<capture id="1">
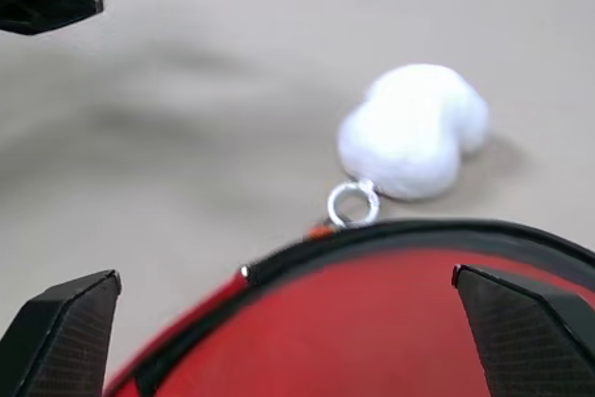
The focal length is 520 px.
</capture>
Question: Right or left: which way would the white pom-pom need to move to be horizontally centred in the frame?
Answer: left

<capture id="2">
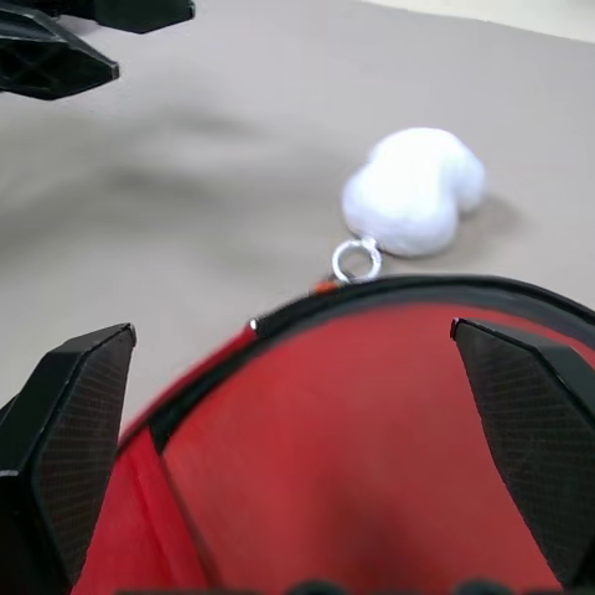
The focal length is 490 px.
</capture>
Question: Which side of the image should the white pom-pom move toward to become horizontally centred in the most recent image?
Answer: left

